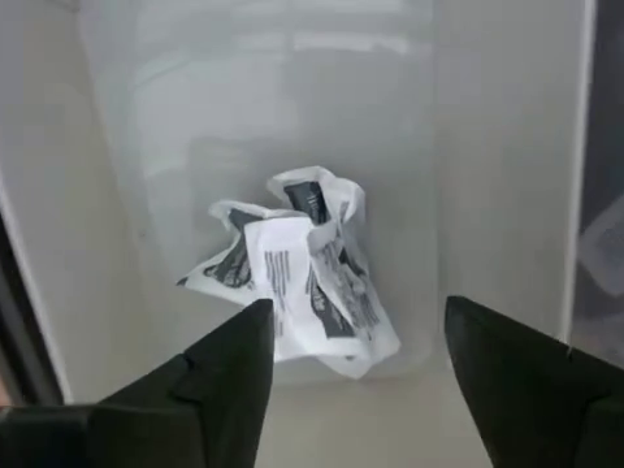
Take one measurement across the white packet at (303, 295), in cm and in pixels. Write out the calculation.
Physical span: about 4.9 cm
Edge pixels: (281, 218), (321, 355)
Span in pixels = sqrt((321 - 281)^2 + (355 - 218)^2) = 143 px
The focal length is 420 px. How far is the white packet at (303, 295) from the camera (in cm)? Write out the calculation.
Distance from the camera = focal length * physical span / span in pixels = 420 * 4.9 / 143 = 14.4 cm
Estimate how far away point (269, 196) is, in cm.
16.3
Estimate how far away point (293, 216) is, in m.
0.14
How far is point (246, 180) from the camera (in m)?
0.16
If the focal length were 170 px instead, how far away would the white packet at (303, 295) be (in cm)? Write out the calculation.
Distance from the camera = focal length * physical span / span in pixels = 170 * 4.9 / 143 = 5.8 cm
